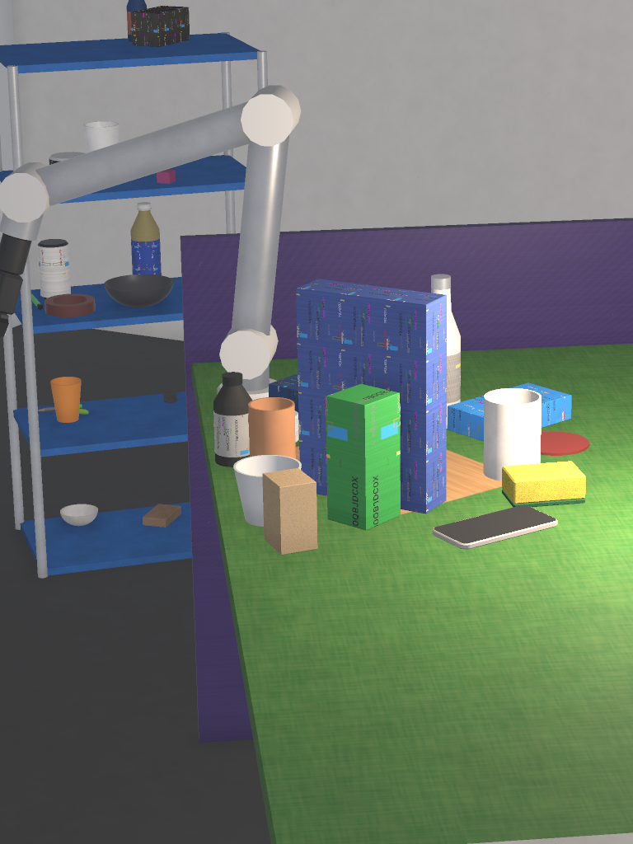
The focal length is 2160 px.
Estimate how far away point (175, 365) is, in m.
6.173
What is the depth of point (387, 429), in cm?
287.6
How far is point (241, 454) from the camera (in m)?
3.136
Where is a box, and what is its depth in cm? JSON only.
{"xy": [378, 357], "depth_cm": 290.6}
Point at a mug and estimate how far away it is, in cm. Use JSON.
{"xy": [511, 429], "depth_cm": 303.2}
